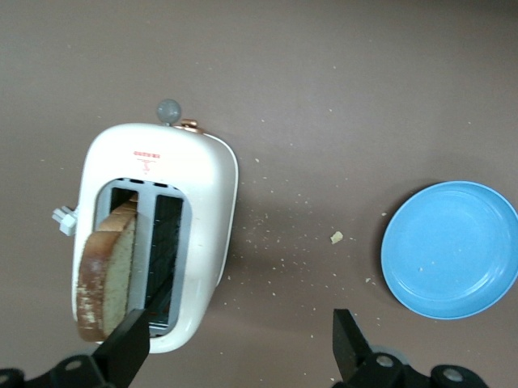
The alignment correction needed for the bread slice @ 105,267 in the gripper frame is eleven centimetres left and zero centimetres up.
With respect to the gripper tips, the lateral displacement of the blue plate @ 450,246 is twenty-eight centimetres right.
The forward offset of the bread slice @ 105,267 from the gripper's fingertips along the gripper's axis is seven centimetres.
